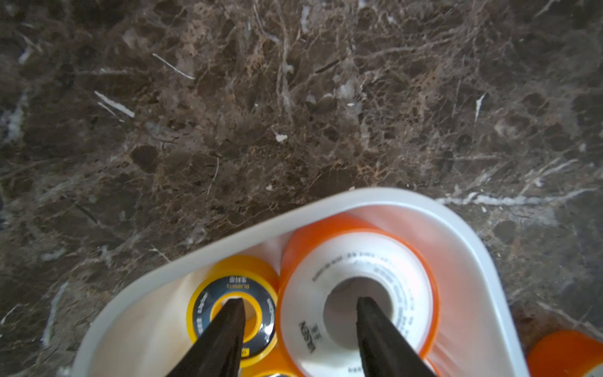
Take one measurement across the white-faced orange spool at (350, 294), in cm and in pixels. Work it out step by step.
Physical size ≈ 6.9 cm
Edge pixels: (279, 295), (437, 293)
Size in the image = √((437 - 279)² + (295 - 293)²) = 158 px
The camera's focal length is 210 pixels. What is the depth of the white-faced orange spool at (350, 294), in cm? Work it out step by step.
Depth = focal length · physical size / size in the image = 210 · 6.9 / 158 = 9.2 cm
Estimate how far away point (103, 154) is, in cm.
13.1
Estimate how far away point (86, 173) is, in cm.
13.1
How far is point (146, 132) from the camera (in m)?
0.132
